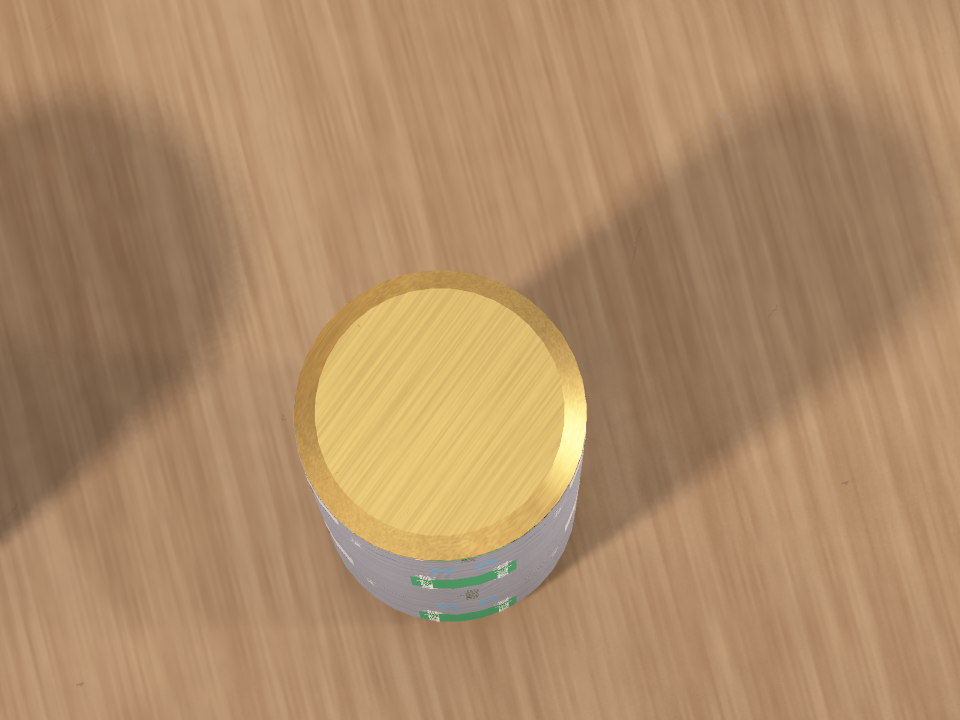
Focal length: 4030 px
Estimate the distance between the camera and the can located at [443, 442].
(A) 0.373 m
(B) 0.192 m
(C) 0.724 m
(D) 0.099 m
(C) 0.724 m
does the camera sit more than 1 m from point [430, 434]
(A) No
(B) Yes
(A) No
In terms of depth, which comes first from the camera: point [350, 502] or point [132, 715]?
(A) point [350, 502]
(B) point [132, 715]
(A) point [350, 502]
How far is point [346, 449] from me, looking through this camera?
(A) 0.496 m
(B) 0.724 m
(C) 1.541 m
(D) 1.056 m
(B) 0.724 m
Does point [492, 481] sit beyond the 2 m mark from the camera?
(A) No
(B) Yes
(A) No
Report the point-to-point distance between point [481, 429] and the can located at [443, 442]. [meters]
0.007 m
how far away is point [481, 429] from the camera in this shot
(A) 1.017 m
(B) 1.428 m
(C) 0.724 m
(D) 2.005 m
(C) 0.724 m
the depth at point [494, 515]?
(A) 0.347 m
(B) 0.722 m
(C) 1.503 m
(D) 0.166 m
(B) 0.722 m
